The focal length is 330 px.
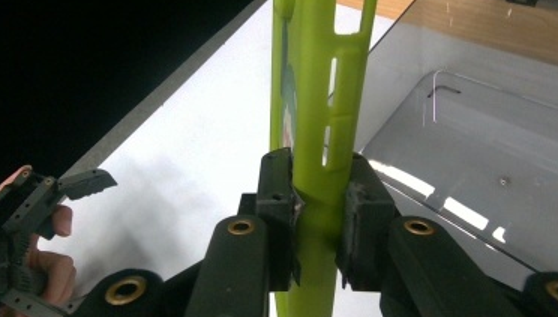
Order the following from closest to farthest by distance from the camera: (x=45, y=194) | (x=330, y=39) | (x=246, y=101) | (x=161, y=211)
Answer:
1. (x=330, y=39)
2. (x=45, y=194)
3. (x=161, y=211)
4. (x=246, y=101)

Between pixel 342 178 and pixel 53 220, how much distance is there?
0.940 ft

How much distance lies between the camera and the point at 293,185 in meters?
0.084

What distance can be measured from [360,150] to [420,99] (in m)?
0.079

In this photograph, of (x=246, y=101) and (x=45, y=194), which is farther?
(x=246, y=101)

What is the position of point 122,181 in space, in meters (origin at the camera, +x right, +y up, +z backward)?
(-0.195, -0.028, -0.403)

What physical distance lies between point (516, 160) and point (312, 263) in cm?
25.4

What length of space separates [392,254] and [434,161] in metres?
0.243

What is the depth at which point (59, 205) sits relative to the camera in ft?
0.915

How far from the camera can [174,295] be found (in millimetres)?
64

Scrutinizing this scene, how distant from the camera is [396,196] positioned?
11.09 inches

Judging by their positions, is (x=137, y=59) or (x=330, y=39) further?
(x=137, y=59)

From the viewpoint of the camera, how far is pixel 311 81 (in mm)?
71

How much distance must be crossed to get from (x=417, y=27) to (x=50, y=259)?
1.232 ft

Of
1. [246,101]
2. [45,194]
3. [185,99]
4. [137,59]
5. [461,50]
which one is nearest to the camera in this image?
[45,194]

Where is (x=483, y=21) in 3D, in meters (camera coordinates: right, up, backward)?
(0.169, 0.112, -0.267)

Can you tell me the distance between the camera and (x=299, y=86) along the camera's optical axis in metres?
0.073

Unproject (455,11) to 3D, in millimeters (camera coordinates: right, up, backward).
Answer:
(146, 122, -269)

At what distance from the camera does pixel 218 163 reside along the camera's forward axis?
367 mm

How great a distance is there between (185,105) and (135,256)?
0.197m

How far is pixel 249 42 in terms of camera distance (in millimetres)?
453

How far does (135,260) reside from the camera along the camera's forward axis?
1.112ft
